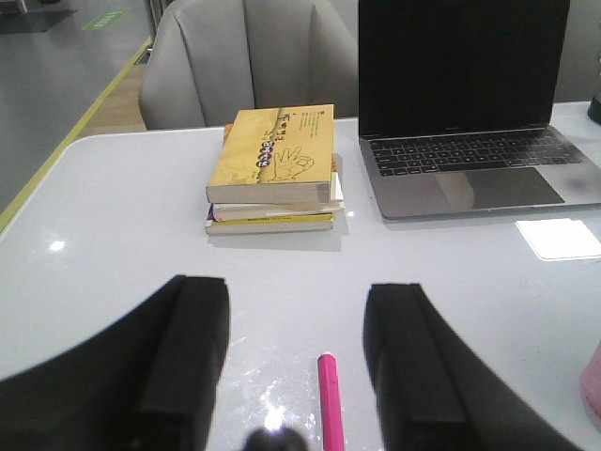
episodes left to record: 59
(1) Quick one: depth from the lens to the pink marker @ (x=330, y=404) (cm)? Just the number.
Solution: 35.7
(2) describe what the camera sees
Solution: A white table with a stack of books, an open laptop, a pink pen-like stick and part of a pink object at the right edge, with dark gripper fingers in the foreground.
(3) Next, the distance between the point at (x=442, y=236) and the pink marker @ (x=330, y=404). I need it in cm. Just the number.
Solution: 25.6
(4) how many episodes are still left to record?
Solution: There are 59 episodes left to record.
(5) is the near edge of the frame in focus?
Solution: No, it's blurry
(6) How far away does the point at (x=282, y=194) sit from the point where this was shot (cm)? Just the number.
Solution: 53.1
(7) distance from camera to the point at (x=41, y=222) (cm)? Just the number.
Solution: 60.0
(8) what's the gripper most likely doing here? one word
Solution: Grasping
